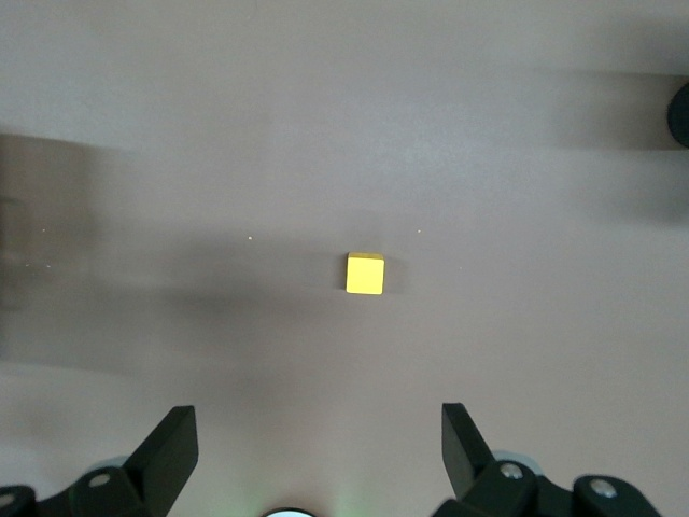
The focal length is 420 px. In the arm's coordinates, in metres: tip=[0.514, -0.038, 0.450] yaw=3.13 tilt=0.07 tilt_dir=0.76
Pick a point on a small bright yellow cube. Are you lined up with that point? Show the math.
Small bright yellow cube: at (364, 266)
Where the gripper would land: (351, 253)
Gap right in the picture ≈ 0.017 m
Gap up in the picture ≈ -0.015 m
Picture right, in the arm's axes = (cos(yaw), sin(yaw)) = (cos(3.13), sin(3.13)) = (-1.000, 0.012)
Picture up, in the arm's axes = (-sin(yaw), cos(yaw)) = (-0.012, -1.000)
Move = gap right × picture right + gap up × picture up = 0.017 × (-1.000, 0.012) + (-0.015) × (-0.012, -1.000) = (-0.017, 0.015) m
New position = tip + move = (0.514, -0.038) + (-0.017, 0.015) = (0.497, -0.023) m
Length of the move = √((-0.017)² + 0.015²) = 0.023 m
Lined up (within 0.02 m)? 0.023 ≥ 0.02, so no
